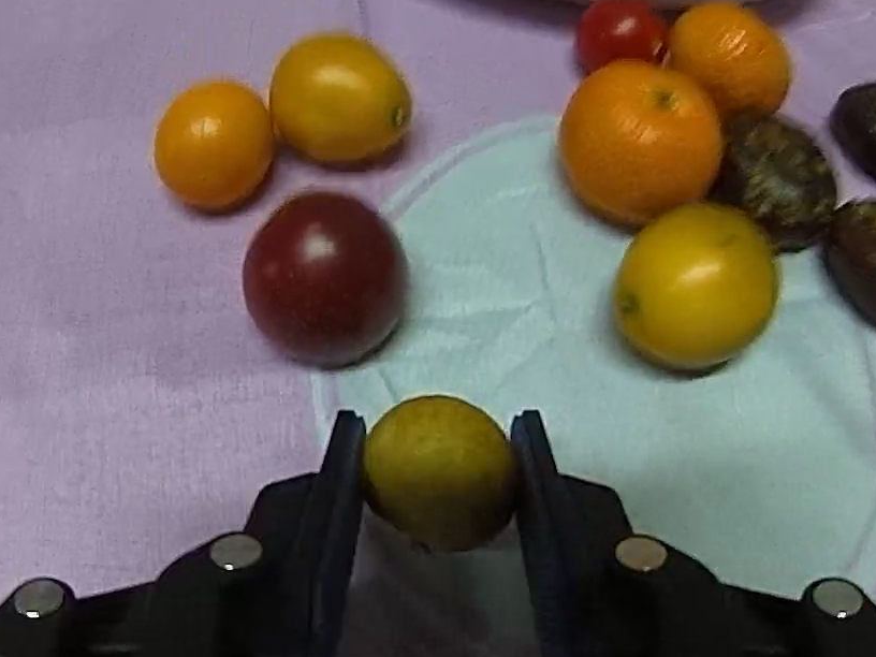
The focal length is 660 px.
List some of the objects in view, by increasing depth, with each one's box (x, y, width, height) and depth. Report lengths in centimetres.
orange fruit: [612, 203, 167, 168], 13.3 cm
orange fruit: [558, 60, 166, 167], 15.7 cm
dark brown fruit: [715, 113, 122, 139], 16.6 cm
orange fruit: [154, 79, 121, 134], 16.7 cm
orange fruit: [269, 33, 143, 132], 17.3 cm
orange fruit: [667, 2, 125, 114], 17.8 cm

